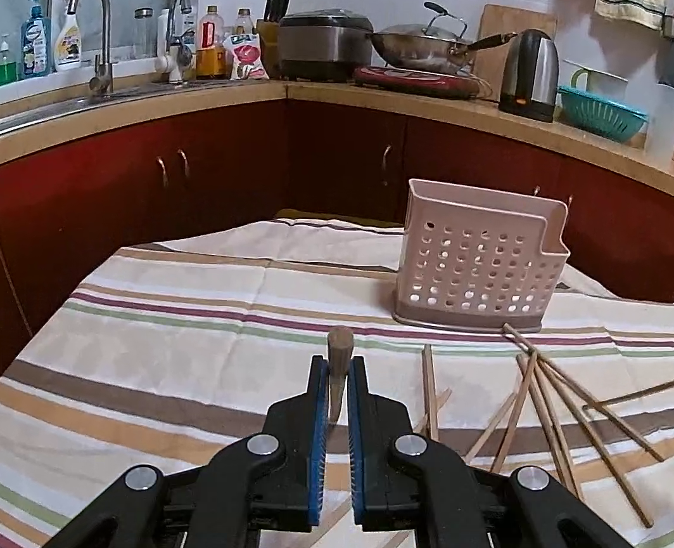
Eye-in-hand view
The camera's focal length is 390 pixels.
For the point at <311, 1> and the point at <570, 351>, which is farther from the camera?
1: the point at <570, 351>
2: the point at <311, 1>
2
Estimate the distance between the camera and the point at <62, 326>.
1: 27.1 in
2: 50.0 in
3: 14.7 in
3
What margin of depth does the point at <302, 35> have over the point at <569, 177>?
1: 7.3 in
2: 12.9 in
2
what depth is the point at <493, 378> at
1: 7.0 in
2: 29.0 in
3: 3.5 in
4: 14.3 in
4
